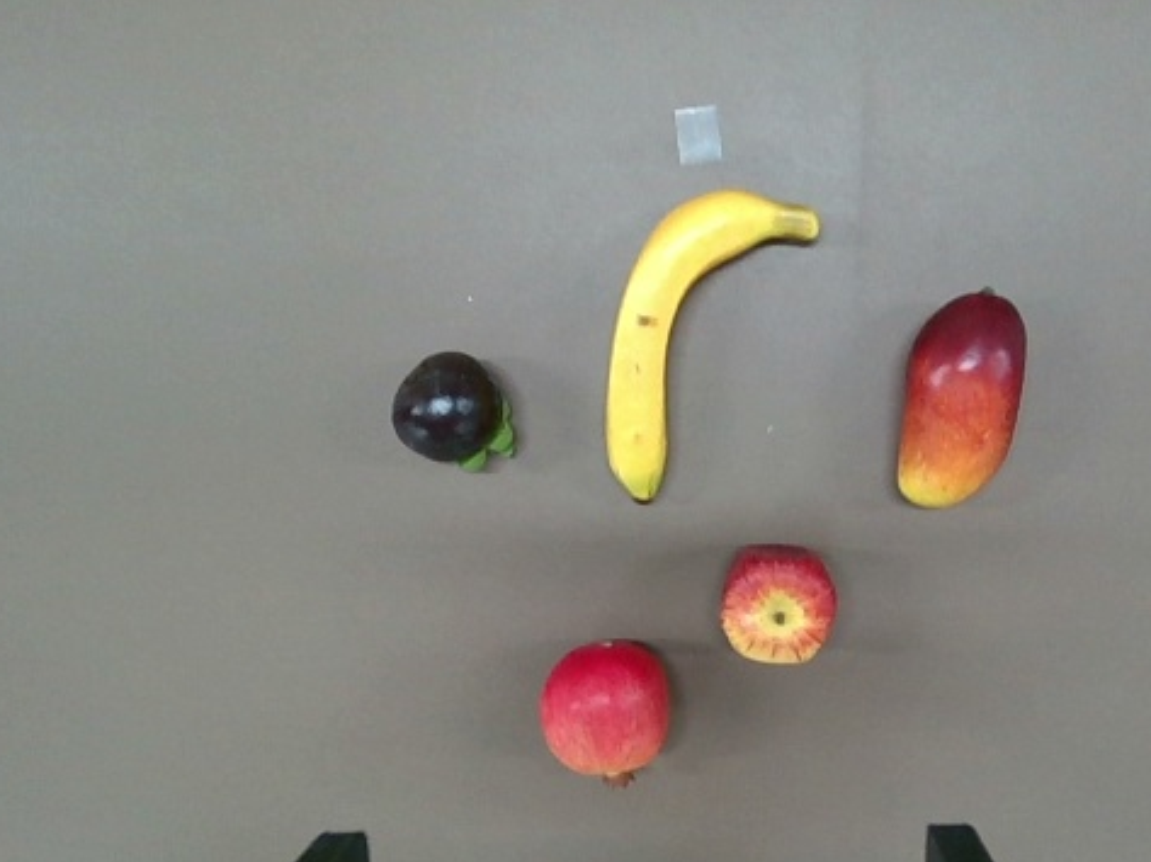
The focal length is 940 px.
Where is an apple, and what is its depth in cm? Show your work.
Location: (780, 593)
Edge pixels: (779, 545), (779, 661)
Size in the image = 661 - 545 = 116 px
Actual size ≈ 6.5 cm
Depth = focal length × actual size / size in the image = 940 × 6.5 / 116 = 52.7 cm
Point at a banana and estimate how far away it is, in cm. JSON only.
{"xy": [724, 222], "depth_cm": 51.2}
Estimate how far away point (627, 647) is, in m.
0.564
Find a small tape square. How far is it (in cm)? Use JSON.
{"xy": [698, 137], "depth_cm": 53.2}
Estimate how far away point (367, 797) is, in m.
0.622
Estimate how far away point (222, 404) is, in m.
0.575
